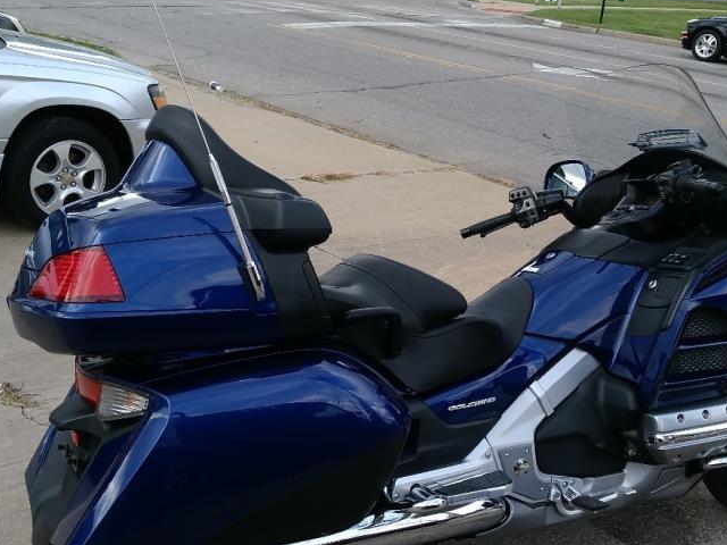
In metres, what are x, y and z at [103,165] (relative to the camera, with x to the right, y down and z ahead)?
(-1.67, -0.69, 5.96)

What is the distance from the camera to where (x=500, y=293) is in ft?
9.94

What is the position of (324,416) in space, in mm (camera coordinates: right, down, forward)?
(-98, 359, 2325)

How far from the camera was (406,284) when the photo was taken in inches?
106

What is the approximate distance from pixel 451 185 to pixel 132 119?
9.89ft

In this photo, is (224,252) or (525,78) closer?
(224,252)

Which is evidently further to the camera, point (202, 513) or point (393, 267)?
point (393, 267)

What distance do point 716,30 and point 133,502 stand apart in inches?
816

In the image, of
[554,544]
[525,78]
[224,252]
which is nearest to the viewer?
[224,252]

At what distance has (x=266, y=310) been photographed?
2.23m

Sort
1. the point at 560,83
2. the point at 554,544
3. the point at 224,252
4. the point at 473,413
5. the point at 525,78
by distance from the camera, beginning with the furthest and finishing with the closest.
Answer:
the point at 525,78
the point at 560,83
the point at 554,544
the point at 473,413
the point at 224,252

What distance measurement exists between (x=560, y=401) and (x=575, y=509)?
337mm

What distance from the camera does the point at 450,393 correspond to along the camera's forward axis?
8.81 feet

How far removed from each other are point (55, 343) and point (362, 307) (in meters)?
0.79

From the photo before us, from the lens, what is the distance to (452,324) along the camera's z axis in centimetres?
271

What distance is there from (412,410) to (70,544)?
958 millimetres

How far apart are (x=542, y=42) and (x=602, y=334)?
18.7 meters

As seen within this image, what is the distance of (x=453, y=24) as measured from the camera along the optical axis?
899 inches

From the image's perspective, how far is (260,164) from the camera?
26.0ft

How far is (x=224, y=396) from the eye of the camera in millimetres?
2233

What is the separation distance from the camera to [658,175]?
9.55 ft

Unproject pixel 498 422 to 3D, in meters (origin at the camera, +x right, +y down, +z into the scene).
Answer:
(0.40, 0.45, 2.76)
